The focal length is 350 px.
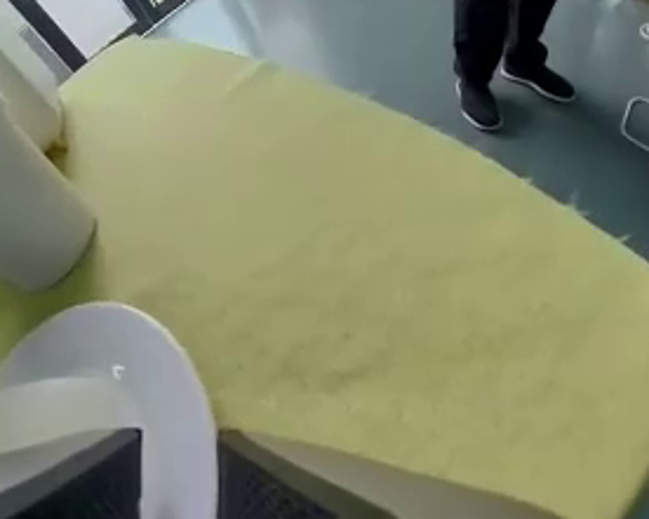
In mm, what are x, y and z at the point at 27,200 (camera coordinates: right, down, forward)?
(-139, -31, 128)

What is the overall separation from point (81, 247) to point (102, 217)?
0.083ft

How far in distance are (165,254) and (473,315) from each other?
0.408 feet

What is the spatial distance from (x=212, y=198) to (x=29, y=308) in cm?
13.1

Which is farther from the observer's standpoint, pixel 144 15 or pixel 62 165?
pixel 144 15

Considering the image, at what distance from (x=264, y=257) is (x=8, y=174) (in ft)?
0.414

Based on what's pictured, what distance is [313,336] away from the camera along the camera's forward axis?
0.117 m

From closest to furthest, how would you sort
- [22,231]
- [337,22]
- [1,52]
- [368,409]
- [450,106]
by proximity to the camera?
[368,409]
[22,231]
[1,52]
[450,106]
[337,22]

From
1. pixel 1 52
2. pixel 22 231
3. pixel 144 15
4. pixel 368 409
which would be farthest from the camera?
pixel 144 15

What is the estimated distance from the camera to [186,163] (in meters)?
0.184

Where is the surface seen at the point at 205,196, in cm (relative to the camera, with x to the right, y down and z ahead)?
(-5.6, -3.2, 16.6)

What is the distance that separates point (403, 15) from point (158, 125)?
176.5 centimetres

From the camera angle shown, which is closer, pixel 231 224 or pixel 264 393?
pixel 264 393

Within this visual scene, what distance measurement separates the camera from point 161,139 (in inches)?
8.12

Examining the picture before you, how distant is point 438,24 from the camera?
4.779 feet

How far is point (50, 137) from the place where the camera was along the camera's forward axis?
0.234 m

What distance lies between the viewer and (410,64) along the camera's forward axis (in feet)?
4.459

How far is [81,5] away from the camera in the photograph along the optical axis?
6.764 feet

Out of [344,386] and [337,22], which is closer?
[344,386]

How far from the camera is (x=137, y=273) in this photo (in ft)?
0.491

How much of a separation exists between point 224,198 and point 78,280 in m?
0.093

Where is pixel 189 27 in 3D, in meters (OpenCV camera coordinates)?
(-0.883, -1.785, 2.278)

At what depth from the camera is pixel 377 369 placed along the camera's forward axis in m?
0.108
